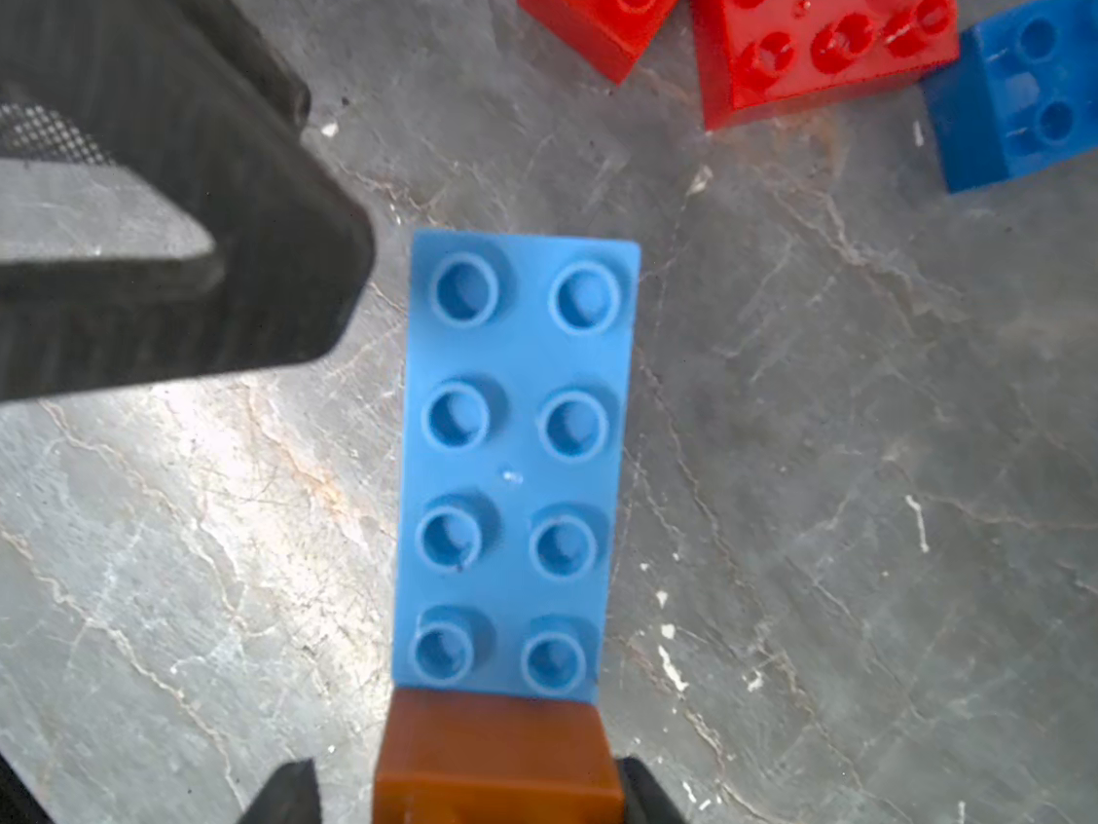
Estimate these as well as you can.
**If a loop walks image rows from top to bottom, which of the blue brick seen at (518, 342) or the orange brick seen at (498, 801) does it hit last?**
the orange brick

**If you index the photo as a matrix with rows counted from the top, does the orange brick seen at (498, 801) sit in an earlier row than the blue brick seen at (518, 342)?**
no

